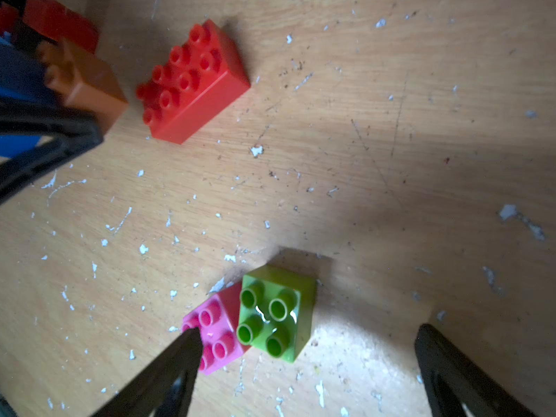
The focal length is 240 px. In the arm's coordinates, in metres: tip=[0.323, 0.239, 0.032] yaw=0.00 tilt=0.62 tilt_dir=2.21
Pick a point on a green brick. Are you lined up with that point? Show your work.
Green brick: pixel (283, 290)
Going straight down, the gripper lands at: (322, 314)
Offset right in the image ≈ -0.012 m
Offset up in the image ≈ 0.015 m
Image right, in the arm's axes = (cos(yaw), sin(yaw)) = (cos(0.00), sin(0.00)) = (1.000, 0.000)
Image up, in the arm's axes = (-sin(yaw), cos(yaw)) = (0.000, 1.000)
Move = offset right × image right + offset up × image up = -0.012 × (1.000, 0.000) + 0.015 × (0.000, 1.000) = (-0.012, 0.015) m
Target = tip + move = (0.323, 0.239) + (-0.012, 0.015) = (0.311, 0.254) m
Length of the move = √((-0.012)² + 0.015²) = 0.019 m
Lined up (within 0.02 m)? 0.019 < 0.02, so yes
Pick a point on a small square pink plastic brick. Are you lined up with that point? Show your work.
Small square pink plastic brick: pixel (213, 317)
Going straight down, the gripper lands at: (322, 314)
Offset right in the image ≈ -0.049 m
Offset up in the image ≈ -0.001 m
Image right, in the arm's axes = (cos(yaw), sin(yaw)) = (cos(0.00), sin(0.00)) = (1.000, 0.000)
Image up, in the arm's axes = (-sin(yaw), cos(yaw)) = (0.000, 1.000)
Move = offset right × image right + offset up × image up = -0.049 × (1.000, 0.000) + (-0.001) × (0.000, 1.000) = (-0.049, -0.001) m
Target = tip + move = (0.323, 0.239) + (-0.049, -0.001) = (0.274, 0.238) m
Length of the move = √((-0.049)² + (-0.001)²) = 0.049 m
Lined up (within 0.02 m)? 0.049 ≥ 0.02, so no
